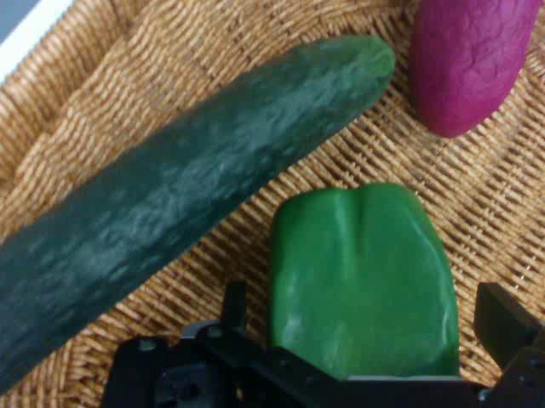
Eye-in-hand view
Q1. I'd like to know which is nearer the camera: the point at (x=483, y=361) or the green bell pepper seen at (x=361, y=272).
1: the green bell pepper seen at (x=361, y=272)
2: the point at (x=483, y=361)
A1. 1

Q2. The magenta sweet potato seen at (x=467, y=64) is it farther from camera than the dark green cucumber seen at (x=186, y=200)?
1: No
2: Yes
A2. 2

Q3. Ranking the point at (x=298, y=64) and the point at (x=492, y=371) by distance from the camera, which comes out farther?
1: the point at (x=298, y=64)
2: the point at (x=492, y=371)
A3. 2

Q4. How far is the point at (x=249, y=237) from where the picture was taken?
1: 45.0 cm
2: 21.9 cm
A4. 2

